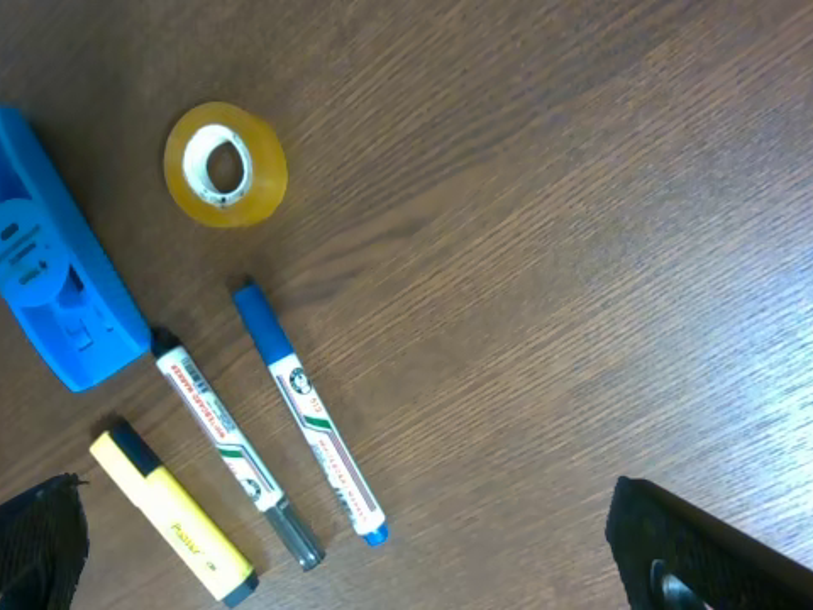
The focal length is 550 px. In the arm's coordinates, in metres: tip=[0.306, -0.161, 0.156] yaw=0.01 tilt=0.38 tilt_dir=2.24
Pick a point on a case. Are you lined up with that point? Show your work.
Case: pixel (44, 297)
Where the gripper would land: (440, 333)
Error right in the image: about -0.195 m
Error up in the image: about 0.014 m
Image right, in the arm's axes = (cos(yaw), sin(yaw)) = (cos(0.01), sin(0.01)) = (1.000, 0.010)
Image up, in the arm's axes = (-sin(yaw), cos(yaw)) = (-0.010, 1.000)
Move = error right * image right + error up * image up = -0.195 * (1.000, 0.010) + 0.014 * (-0.010, 1.000) = (-0.195, 0.012) m
Target = tip + move = (0.306, -0.161) + (-0.195, 0.012) = (0.111, -0.149) m
Length of the move = sqrt((-0.195)^2 + 0.012^2) = 0.195 m
Lined up (within 0.02 m)? 0.195 >= 0.02, so no
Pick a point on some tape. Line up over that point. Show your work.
Tape: pixel (226, 166)
Where the gripper would land: (440, 333)
Error right in the image: about -0.104 m
Error up in the image: about 0.078 m
Image right, in the arm's axes = (cos(yaw), sin(yaw)) = (cos(0.01), sin(0.01)) = (1.000, 0.010)
Image up, in the arm's axes = (-sin(yaw), cos(yaw)) = (-0.010, 1.000)
Move = error right * image right + error up * image up = -0.104 * (1.000, 0.010) + 0.078 * (-0.010, 1.000) = (-0.105, 0.077) m
Target = tip + move = (0.306, -0.161) + (-0.105, 0.077) = (0.201, -0.084) m
Length of the move = sqrt((-0.105)^2 + 0.077^2) = 0.130 m
Already lined up (within 0.02 m)? 0.130 >= 0.02, so no
